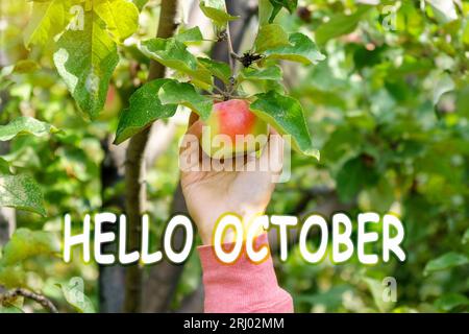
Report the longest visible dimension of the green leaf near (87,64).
9.9 cm.
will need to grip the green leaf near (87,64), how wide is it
5.7 cm.
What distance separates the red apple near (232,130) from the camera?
105.6 cm.
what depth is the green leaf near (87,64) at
107.9 cm.
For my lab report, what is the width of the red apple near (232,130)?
5.9 cm.
